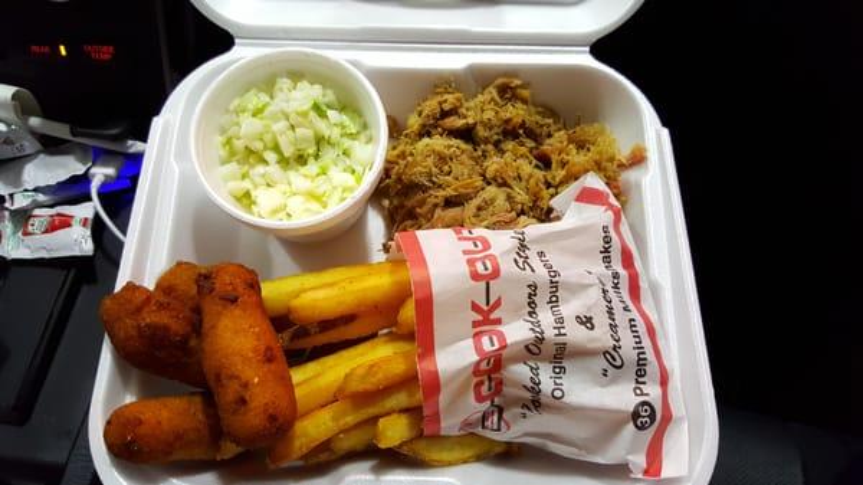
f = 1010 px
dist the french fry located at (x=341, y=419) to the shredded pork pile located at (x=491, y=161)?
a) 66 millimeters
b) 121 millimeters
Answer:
b
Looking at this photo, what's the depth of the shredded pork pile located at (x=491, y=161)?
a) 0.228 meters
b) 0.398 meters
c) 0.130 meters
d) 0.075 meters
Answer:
b
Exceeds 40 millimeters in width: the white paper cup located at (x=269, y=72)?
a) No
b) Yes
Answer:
b
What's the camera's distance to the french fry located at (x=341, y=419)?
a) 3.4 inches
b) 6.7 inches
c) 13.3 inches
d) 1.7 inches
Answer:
c
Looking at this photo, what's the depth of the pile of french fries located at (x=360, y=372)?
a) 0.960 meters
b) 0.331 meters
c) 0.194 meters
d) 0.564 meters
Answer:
b
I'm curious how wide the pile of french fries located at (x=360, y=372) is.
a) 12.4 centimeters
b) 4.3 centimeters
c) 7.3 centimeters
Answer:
c
